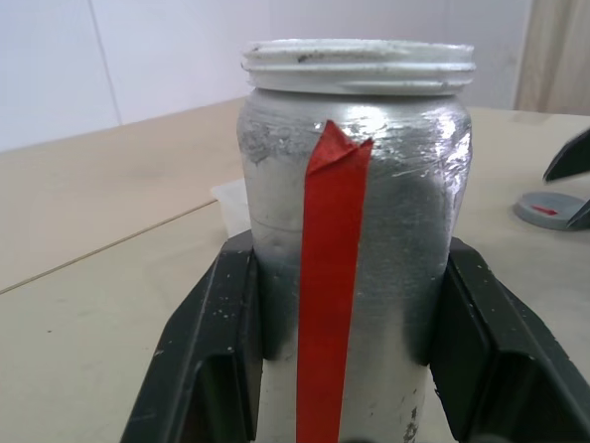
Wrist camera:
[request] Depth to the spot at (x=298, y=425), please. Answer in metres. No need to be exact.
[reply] roughly 0.08 meters
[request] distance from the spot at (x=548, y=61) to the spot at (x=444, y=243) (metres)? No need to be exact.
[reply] roughly 1.26 meters
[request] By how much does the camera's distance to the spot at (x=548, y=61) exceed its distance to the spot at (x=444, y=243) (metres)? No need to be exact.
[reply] roughly 0.97 meters
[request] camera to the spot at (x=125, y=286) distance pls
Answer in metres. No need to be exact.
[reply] roughly 0.24 meters
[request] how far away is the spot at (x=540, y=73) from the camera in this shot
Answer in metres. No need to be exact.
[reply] roughly 1.06 meters
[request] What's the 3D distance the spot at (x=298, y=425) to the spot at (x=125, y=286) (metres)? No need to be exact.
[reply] roughly 0.19 meters
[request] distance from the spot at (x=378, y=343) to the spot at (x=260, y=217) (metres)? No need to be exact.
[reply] roughly 0.03 meters
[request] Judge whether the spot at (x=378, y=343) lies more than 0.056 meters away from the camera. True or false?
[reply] true
